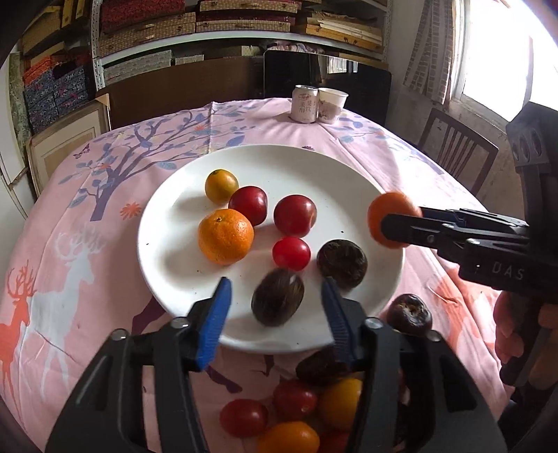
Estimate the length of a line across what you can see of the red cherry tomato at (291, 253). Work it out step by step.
Physical size ≈ 3.2 cm
Opposite edges: (272, 248), (310, 258)
Size in the image = √((310 − 272)² + (258 − 248)²) = 39 px
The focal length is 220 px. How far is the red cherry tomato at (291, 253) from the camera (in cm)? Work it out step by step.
Distance from the camera = focal length × physical size ÷ size in the image = 220 × 3.2 ÷ 39 = 18.1 cm
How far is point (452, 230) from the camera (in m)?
0.09
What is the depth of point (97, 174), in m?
0.29
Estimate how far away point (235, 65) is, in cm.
88.6
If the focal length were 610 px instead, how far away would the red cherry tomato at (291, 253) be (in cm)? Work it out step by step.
Distance from the camera = focal length × physical size ÷ size in the image = 610 × 3.2 ÷ 39 = 50.1 cm
